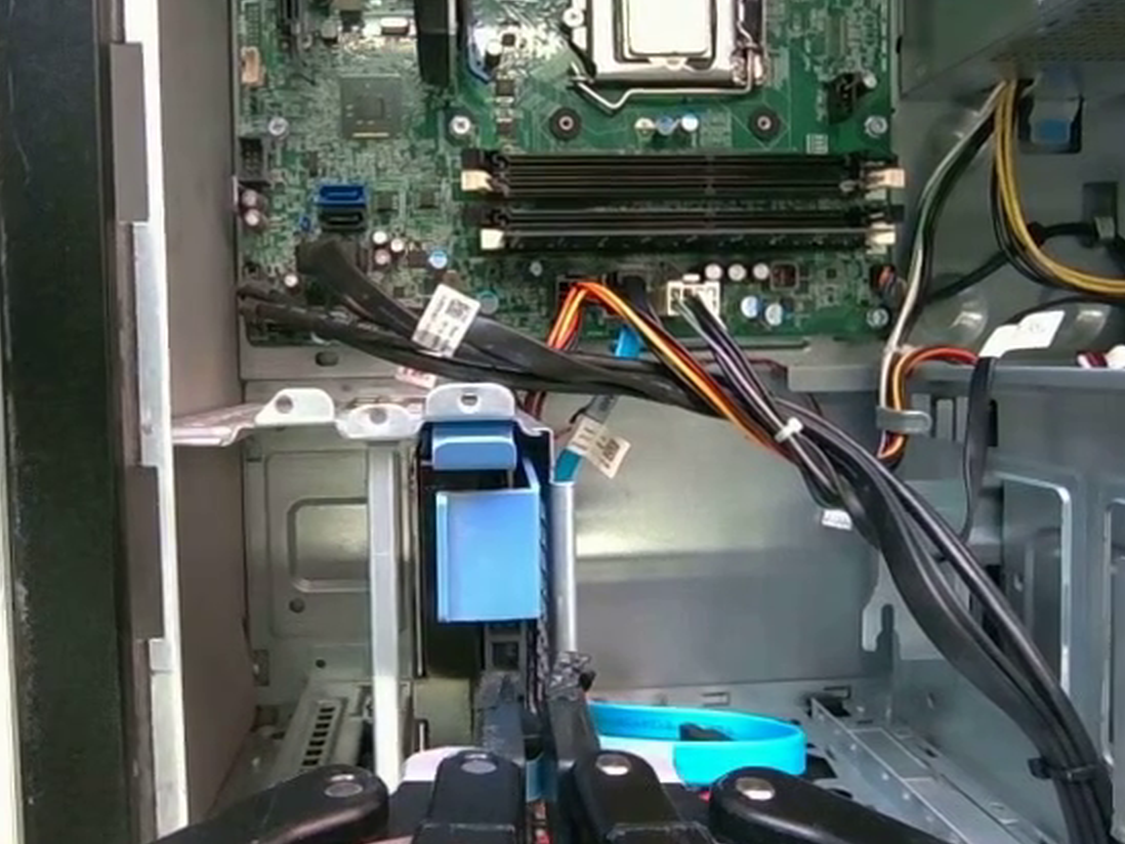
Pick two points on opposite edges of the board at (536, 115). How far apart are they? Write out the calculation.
True size ≈ 24.2 cm
Endpoints: (238, 115), (888, 115)
Size in pixels = 888 − 238 = 650 px
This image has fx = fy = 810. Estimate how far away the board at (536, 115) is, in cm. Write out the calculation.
Depth = focal length × true size ÷ size in pixels = 810 × 24.2 ÷ 650 = 30.2 cm
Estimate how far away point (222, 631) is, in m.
0.264
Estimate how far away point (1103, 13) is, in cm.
24.0
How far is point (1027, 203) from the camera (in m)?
0.320
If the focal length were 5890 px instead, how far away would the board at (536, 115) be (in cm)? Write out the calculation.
Depth = focal length × true size ÷ size in pixels = 5890 × 24.2 ÷ 650 = 219.3 cm
